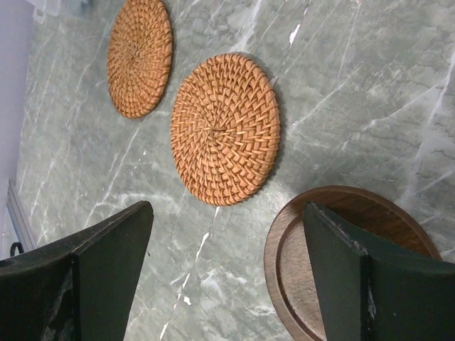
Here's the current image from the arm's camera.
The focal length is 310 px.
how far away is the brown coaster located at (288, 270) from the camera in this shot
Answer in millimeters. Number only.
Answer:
167
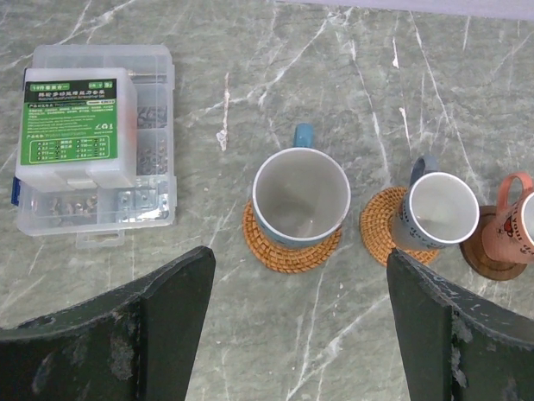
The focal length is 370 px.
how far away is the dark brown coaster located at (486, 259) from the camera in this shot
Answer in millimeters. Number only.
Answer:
428
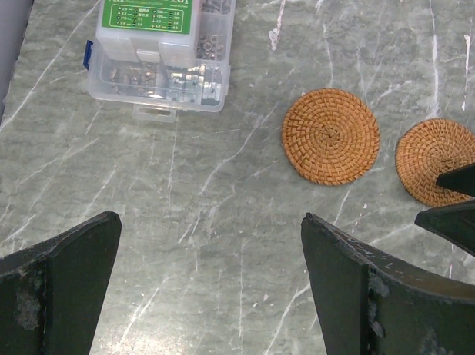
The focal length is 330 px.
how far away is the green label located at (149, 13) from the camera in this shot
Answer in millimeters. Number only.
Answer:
284
